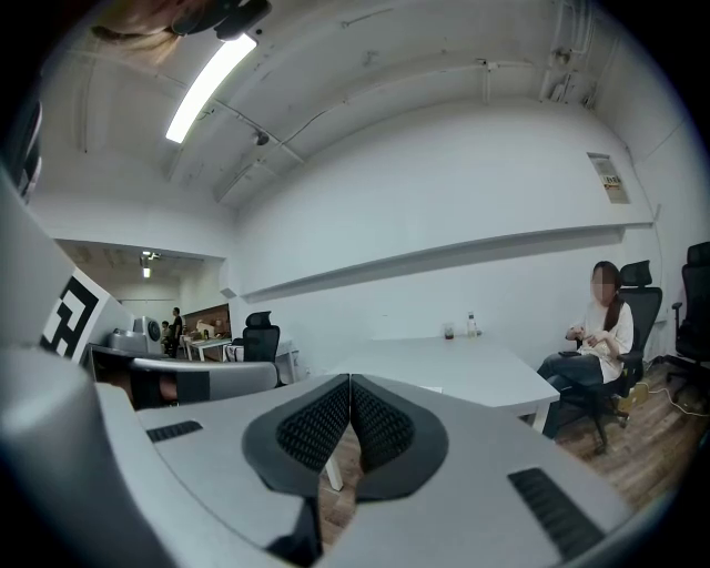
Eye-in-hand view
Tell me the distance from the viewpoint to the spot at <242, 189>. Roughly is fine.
209 centimeters, roughly.
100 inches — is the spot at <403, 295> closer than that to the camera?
yes
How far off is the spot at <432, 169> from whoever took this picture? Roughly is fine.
I'd estimate 120 centimeters.
